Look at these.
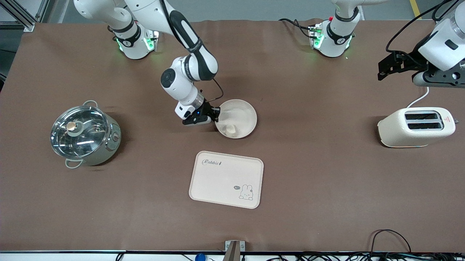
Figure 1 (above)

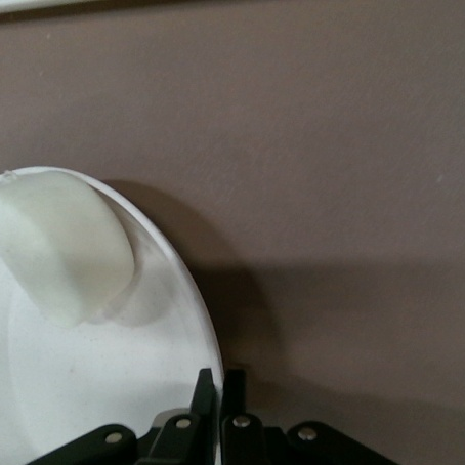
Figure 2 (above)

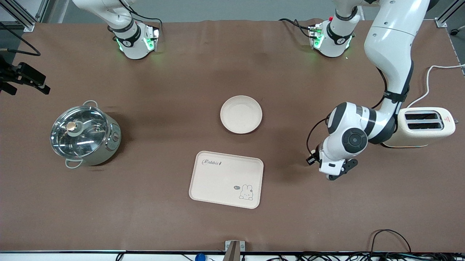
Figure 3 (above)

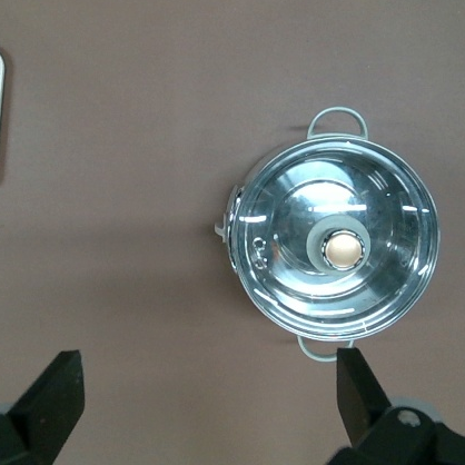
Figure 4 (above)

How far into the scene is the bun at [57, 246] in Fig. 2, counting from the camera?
5.4 inches
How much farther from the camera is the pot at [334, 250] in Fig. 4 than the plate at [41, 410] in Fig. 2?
10.6 inches
